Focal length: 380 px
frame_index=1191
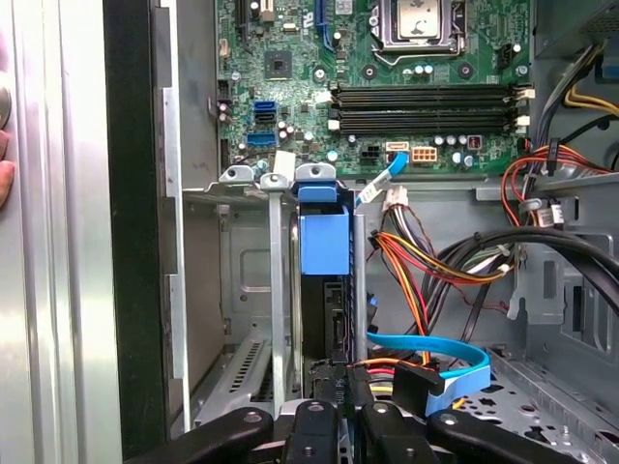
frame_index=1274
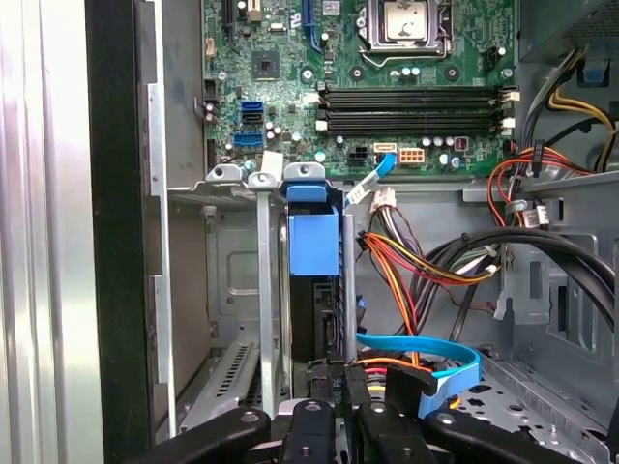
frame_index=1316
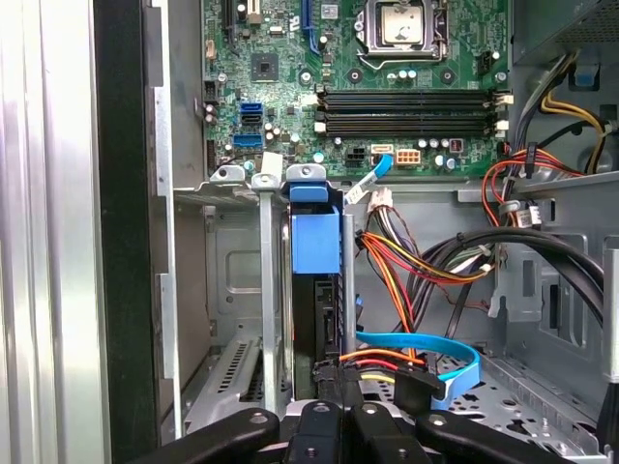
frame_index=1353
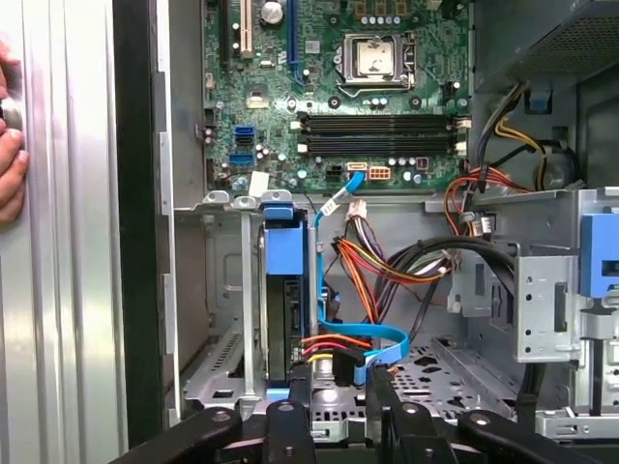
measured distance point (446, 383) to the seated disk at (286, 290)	15 cm
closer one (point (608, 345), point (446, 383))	point (608, 345)
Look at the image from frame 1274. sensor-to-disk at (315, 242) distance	17 cm
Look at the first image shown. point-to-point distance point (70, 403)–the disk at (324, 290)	30 cm
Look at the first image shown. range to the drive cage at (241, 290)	33 cm
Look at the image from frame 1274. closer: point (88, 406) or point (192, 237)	point (192, 237)
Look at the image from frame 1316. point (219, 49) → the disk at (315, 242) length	22 cm
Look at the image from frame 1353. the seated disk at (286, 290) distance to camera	23 cm
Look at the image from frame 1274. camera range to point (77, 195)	32 cm
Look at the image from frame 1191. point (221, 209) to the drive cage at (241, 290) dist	7 cm
